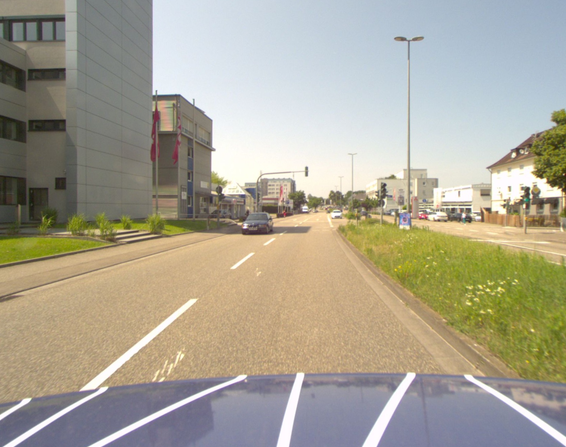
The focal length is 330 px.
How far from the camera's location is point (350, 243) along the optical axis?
44.2 ft

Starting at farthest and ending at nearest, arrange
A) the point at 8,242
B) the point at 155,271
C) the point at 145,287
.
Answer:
1. the point at 8,242
2. the point at 155,271
3. the point at 145,287

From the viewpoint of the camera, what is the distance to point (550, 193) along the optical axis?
40513mm

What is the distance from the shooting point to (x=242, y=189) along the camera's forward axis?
6498 cm

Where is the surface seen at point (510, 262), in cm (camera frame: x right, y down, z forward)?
(519, 88, 720)

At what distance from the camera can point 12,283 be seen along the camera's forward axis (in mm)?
7806

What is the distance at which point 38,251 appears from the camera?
11.3m

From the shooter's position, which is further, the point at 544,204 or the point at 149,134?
the point at 544,204

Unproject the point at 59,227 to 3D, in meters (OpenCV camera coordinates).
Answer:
(-12.47, 0.21, 19.15)

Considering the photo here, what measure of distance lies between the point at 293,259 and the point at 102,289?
5435 mm

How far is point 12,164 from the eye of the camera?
68.7 feet

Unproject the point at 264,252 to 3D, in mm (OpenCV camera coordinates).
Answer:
(-679, 1106, 12710)

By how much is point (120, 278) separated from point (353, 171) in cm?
4569

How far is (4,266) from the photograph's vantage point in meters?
9.24

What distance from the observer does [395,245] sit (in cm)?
1031

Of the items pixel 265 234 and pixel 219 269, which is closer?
pixel 219 269

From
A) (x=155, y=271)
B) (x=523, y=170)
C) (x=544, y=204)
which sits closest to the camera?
(x=155, y=271)

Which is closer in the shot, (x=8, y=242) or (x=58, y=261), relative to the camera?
(x=58, y=261)

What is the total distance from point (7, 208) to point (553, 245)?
3057 centimetres

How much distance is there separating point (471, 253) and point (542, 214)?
133ft

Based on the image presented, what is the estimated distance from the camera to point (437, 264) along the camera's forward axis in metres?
7.34

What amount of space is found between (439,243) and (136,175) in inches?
953

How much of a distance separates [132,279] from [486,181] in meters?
70.9
